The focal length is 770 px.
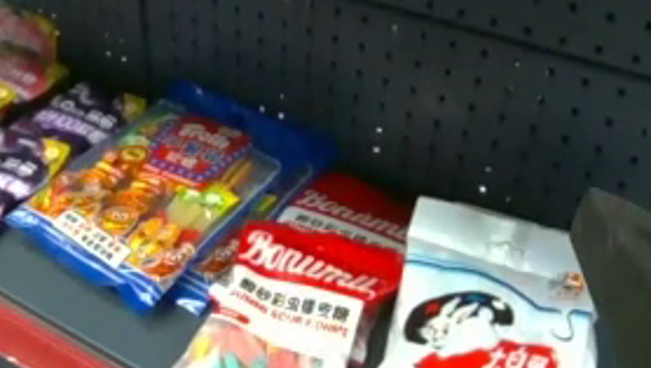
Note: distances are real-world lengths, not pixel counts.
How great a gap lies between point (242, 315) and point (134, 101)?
31.6 centimetres

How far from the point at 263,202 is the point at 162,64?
0.218 m

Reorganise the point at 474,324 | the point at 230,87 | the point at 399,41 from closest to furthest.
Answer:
the point at 474,324 < the point at 399,41 < the point at 230,87

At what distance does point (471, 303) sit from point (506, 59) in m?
0.191

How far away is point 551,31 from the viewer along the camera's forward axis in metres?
0.584

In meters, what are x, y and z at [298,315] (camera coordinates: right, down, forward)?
(-0.019, 0.091, 0.532)

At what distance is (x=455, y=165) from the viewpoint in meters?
0.682

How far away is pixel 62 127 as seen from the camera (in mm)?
728

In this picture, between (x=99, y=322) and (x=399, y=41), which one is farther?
(x=399, y=41)

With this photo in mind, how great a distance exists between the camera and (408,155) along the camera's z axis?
0.698 m

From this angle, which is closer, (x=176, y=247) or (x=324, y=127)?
(x=176, y=247)

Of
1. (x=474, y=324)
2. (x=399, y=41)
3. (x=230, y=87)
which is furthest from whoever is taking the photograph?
(x=230, y=87)

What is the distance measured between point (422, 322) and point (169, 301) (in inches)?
7.47

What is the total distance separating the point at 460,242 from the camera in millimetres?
574

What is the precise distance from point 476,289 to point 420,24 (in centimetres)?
21.4

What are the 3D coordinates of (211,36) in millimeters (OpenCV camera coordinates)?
(-107, -137, 732)

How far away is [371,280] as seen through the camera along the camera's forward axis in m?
0.549

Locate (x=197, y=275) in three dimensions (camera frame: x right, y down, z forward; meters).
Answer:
(-0.098, 0.072, 0.590)

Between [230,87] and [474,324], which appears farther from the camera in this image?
[230,87]

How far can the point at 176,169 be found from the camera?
0.658 meters

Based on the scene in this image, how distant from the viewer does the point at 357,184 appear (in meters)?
0.710

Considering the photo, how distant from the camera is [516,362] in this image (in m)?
0.506

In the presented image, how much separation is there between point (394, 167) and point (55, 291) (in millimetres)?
318
